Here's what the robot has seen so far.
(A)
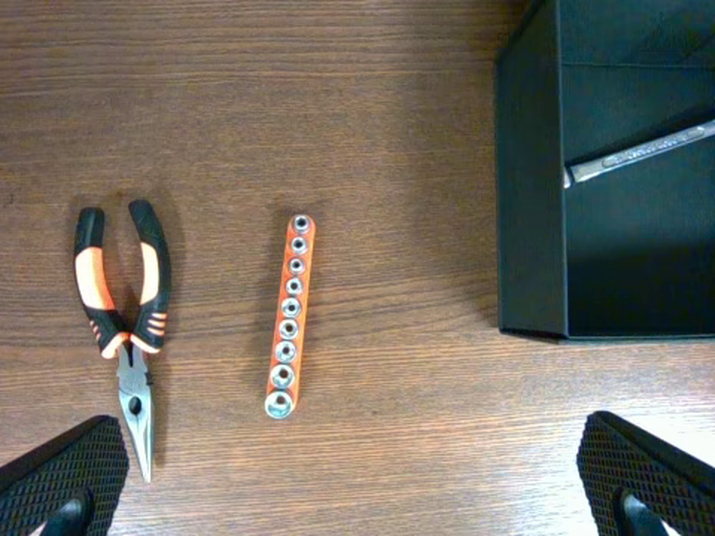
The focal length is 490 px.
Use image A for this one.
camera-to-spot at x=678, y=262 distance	31 cm
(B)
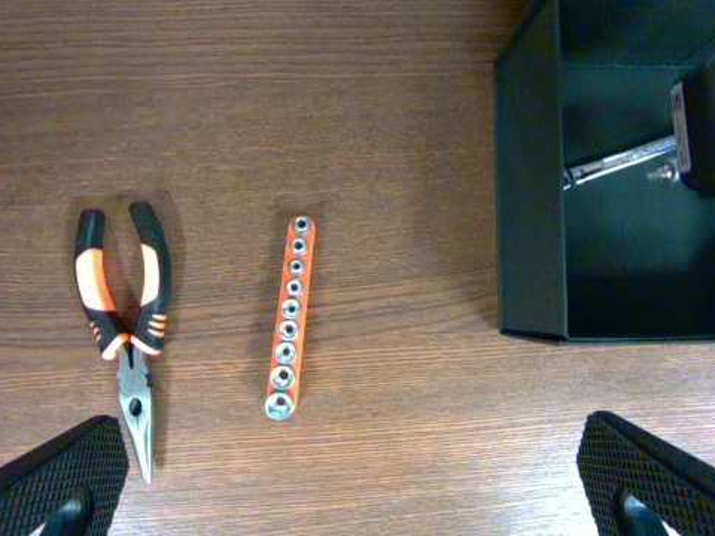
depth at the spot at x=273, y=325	30 cm
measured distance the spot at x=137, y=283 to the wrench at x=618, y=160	32 cm
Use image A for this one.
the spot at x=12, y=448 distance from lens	29 cm
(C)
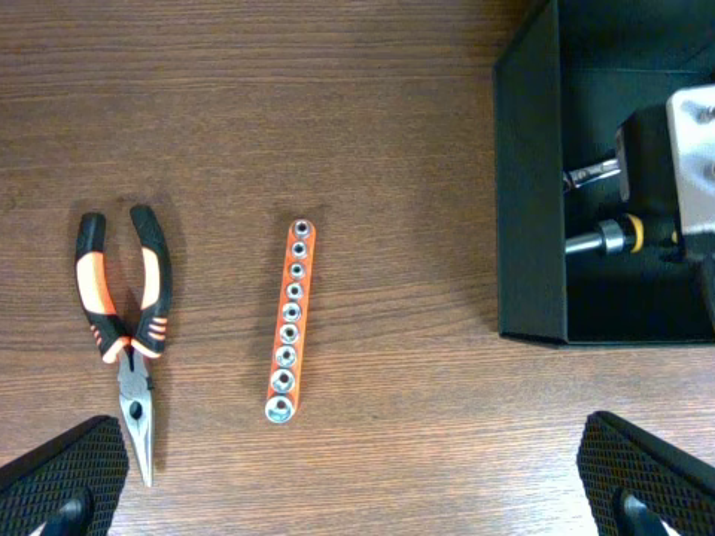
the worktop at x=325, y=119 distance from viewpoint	31 cm
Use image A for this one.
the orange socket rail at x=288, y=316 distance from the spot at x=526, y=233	14 cm
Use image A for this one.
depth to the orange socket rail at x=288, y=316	28 cm
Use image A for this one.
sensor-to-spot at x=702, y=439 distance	31 cm
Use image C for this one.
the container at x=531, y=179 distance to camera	26 cm
